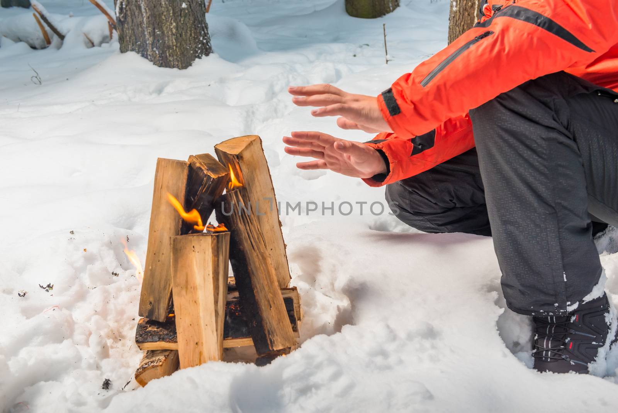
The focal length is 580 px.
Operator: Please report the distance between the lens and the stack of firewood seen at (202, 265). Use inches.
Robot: Approximately 37.0 in.
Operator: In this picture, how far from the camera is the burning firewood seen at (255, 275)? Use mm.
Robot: Somewhere near 996 mm.
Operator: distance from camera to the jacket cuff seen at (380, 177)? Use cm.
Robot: Approximately 122.4 cm.
